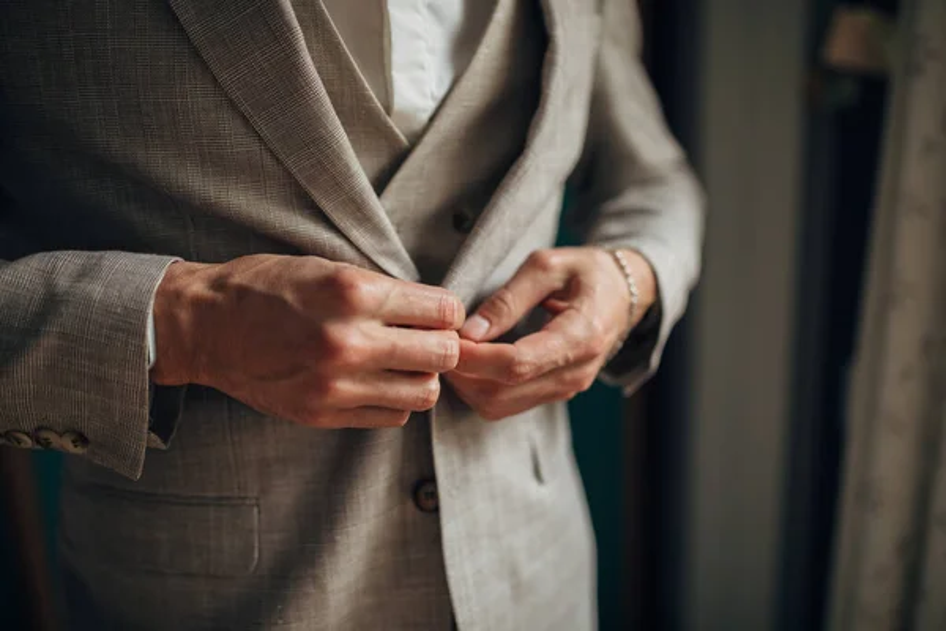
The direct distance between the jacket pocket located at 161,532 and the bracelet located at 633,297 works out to 27.4 cm.
